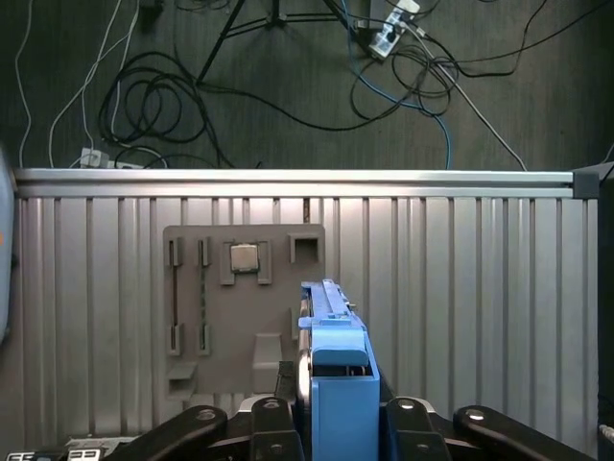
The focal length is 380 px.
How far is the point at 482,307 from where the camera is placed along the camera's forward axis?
0.53m

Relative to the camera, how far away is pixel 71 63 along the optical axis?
1301 mm

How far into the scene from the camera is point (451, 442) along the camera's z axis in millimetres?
100

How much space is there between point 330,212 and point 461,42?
49.63 inches

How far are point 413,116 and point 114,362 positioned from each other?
4.158 ft

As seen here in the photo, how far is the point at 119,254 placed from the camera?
487 millimetres

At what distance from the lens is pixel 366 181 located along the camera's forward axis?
0.51 m

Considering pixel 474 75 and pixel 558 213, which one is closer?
pixel 558 213

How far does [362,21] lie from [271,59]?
1.145ft

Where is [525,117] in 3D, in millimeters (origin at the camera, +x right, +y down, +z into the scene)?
(831, -447, 1430)

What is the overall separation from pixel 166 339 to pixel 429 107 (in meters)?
1.28

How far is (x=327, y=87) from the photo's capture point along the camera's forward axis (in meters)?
1.37

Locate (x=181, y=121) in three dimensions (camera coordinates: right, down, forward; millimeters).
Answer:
(-438, -398, 1324)

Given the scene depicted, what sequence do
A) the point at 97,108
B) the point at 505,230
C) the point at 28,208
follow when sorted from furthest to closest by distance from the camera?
the point at 97,108 > the point at 505,230 > the point at 28,208

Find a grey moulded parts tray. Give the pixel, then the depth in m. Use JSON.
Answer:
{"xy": [192, 288], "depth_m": 0.482}

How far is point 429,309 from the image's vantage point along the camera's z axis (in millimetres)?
519

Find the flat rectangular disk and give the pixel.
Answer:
(305, 370)

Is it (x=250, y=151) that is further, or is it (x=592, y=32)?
(x=592, y=32)

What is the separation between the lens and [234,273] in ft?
1.58
